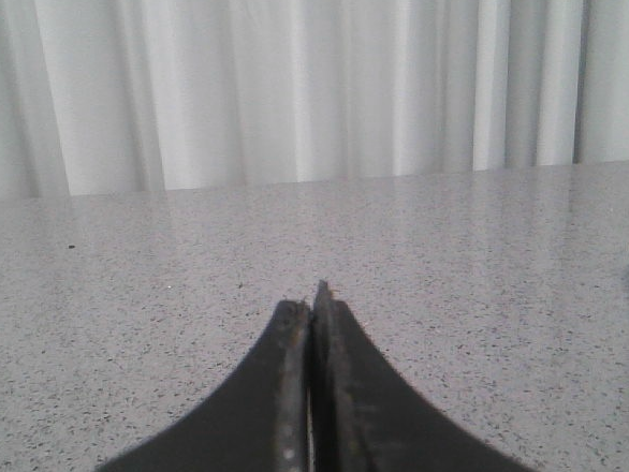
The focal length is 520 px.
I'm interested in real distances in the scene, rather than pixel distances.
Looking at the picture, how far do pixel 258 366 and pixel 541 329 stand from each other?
0.893 feet

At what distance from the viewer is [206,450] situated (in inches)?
2.51

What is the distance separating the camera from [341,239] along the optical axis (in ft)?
1.591

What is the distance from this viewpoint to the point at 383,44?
670 mm

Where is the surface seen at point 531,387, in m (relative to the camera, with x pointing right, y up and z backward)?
(0.109, -0.076, -0.268)

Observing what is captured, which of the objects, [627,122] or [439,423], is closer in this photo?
[439,423]

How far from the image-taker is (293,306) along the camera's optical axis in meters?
0.118

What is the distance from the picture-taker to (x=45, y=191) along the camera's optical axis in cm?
73.3

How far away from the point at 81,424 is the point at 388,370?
228mm

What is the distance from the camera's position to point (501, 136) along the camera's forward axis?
0.709m

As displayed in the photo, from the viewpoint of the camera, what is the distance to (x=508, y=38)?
66.6 centimetres

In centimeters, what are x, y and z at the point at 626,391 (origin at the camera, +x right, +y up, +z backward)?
(15.1, -7.5, -26.0)

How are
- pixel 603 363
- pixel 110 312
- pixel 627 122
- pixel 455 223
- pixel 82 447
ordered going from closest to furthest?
pixel 82 447
pixel 603 363
pixel 110 312
pixel 455 223
pixel 627 122

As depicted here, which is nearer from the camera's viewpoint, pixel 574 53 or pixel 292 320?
pixel 292 320

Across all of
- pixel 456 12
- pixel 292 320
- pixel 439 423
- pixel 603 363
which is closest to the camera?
pixel 439 423

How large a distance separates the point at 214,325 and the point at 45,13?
0.507 m

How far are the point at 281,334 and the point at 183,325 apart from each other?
26.4 centimetres

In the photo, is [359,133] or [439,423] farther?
[359,133]

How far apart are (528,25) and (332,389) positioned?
70.8 centimetres

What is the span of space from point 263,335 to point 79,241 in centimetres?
48.7

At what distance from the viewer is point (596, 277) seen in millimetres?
379

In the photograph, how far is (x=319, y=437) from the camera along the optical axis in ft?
0.315

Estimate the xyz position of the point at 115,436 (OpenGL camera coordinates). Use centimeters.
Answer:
(-9.4, -9.5, -25.5)
